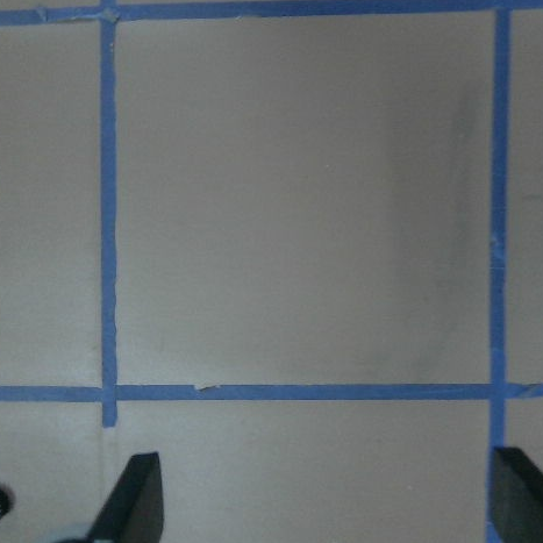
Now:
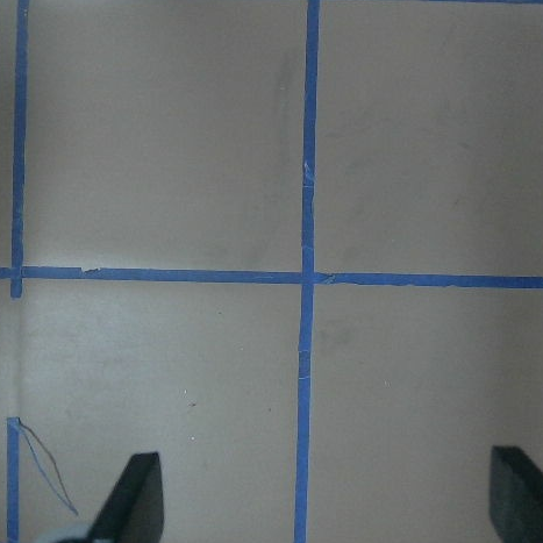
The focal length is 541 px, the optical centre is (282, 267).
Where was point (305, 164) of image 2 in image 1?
[493, 238]
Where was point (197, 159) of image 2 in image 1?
[345, 237]
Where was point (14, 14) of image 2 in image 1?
[93, 48]
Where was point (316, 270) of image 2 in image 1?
[510, 380]
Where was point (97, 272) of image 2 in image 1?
[215, 391]
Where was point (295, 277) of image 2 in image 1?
[481, 390]
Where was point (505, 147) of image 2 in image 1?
out of view
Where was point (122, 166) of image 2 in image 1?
[245, 249]
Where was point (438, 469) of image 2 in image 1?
out of view
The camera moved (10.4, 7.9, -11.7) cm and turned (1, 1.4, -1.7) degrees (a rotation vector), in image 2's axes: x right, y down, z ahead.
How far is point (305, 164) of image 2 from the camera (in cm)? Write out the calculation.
Same point in image 1: (493, 238)
Lens distortion: small
Without the rotation = (493, 238) rotated by (-1, -1.4, 1.7) degrees = (478, 254)
Parallax in x = 478 - 305 = 173 px
Pixels from centre = 478 - 282 = 196 px
Depth = (focal length × move right - pixels from centre × move ahead) / parallax = (541 × 10.4 - 196 × (-11.7)) / 173 = (5626.4 - (-2293.2)) / 173 = 7919.6 / 173 = 45.8 cm
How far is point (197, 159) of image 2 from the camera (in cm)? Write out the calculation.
Same point in image 1: (345, 237)
Lens distortion: small
Without the rotation = (345, 237) rotated by (-1, -1.4, 1.7) degrees = (332, 248)
Parallax in x = 332 - 197 = 135 px
Pixels from centre = 332 - 282 = 50 px
Depth = (focal length × move right - pixels from centre × move ahead) / parallax = (541 × 10.4 - 50 × (-11.7)) / 135 = (5626.4 - (-585)) / 135 = 6211.4 / 135 = 46.0 cm
